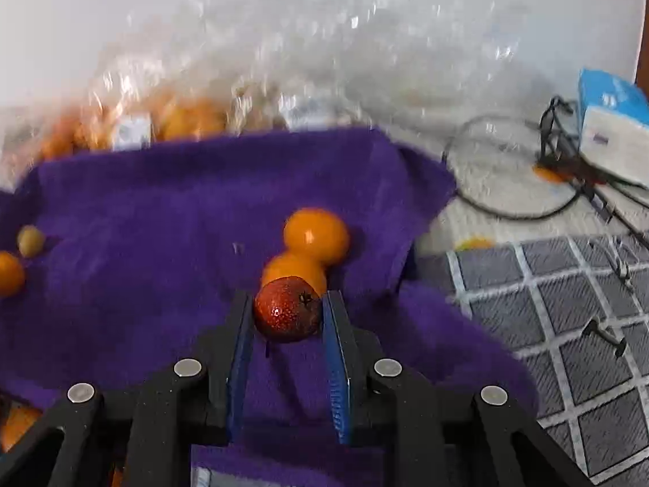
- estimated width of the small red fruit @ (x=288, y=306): 21 mm
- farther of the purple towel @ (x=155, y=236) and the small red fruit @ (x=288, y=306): the purple towel
